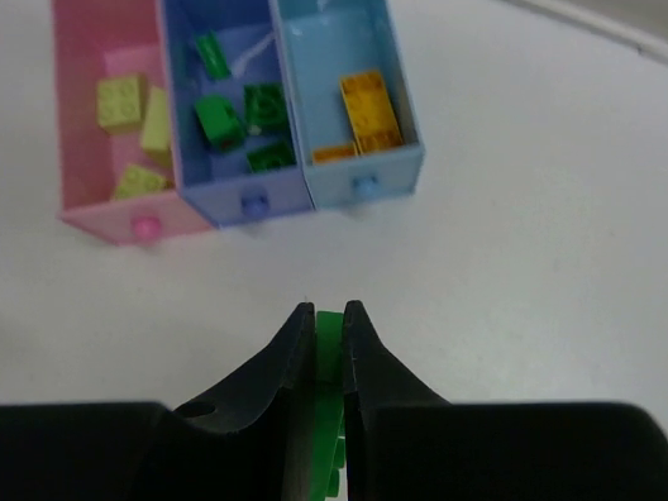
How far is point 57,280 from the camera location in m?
0.367

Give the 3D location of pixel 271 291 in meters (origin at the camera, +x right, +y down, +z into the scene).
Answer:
(-0.044, 0.029, 0.355)

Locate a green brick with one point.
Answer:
[327,361]

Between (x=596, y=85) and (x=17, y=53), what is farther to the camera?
(x=17, y=53)

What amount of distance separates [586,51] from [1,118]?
46.6cm

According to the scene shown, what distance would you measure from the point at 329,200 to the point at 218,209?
0.076 m

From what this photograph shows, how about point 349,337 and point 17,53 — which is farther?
point 17,53

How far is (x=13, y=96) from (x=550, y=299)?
0.442 m

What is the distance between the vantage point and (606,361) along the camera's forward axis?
32.8 centimetres

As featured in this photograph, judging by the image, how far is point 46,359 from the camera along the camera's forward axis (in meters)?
0.354

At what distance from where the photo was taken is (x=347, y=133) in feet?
1.228

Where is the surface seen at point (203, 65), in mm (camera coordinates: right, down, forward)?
(-103, -146, 396)

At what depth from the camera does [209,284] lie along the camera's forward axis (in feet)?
1.178

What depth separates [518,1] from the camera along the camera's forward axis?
0.404 meters

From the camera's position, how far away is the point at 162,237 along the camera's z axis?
0.366 metres

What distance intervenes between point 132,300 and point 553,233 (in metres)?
0.304

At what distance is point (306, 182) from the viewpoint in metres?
0.310
